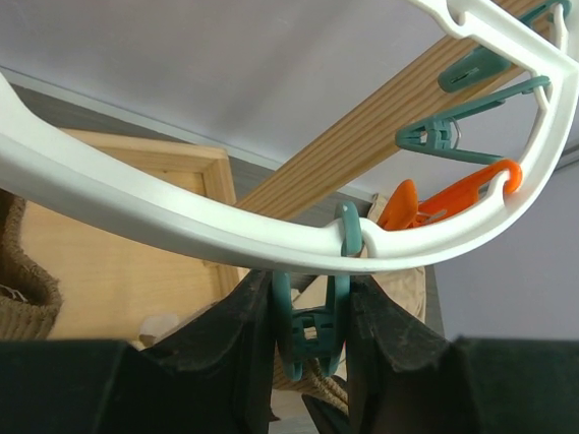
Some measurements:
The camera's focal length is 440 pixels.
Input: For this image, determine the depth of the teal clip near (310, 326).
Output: around 11.9 centimeters
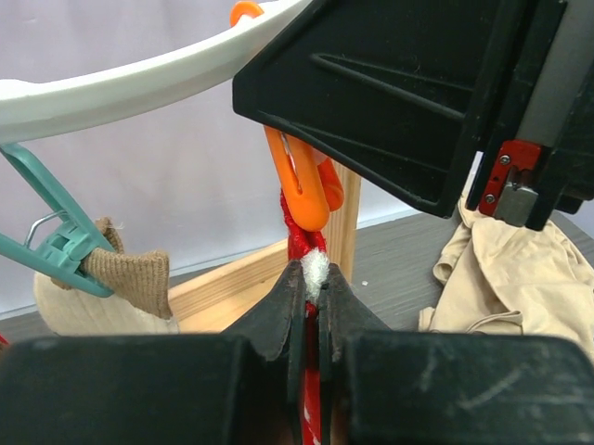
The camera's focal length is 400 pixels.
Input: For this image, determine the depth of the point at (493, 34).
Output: around 7.0 centimeters
